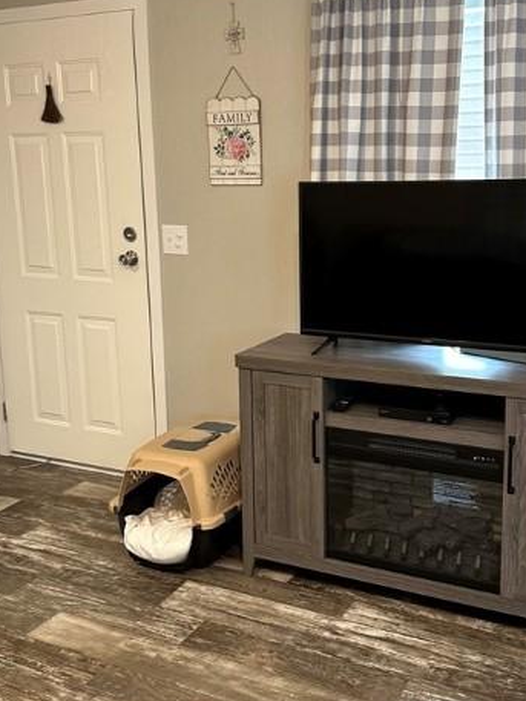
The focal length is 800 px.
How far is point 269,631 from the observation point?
257 centimetres

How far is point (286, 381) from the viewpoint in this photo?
8.88 feet

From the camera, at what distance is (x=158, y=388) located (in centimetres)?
365

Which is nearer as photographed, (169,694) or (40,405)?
(169,694)

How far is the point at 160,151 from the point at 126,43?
47 centimetres

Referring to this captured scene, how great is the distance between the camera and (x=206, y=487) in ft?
9.52

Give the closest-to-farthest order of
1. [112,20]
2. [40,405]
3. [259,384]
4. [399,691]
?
[399,691], [259,384], [112,20], [40,405]

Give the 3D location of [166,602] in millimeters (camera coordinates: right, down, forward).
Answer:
(-326, 850, 2750)

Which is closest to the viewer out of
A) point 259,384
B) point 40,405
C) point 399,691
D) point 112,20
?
point 399,691

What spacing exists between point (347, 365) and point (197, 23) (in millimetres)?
1586

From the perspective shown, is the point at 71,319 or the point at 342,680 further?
the point at 71,319

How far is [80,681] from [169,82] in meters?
2.28

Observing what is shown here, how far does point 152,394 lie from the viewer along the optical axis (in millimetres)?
3677

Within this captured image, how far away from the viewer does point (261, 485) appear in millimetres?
2833

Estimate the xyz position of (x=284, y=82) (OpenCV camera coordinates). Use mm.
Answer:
(83, -1042, 3061)

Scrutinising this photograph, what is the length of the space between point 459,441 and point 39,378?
2.29 meters

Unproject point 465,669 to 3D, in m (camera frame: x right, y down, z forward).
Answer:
(0.59, 0.92, 2.34)

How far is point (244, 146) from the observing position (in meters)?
3.19

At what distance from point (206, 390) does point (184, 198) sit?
84cm

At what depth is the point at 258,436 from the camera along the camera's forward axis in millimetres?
2797

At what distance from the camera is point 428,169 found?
9.17 feet

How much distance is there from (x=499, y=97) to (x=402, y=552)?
1.56 metres

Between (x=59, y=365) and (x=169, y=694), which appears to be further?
(x=59, y=365)
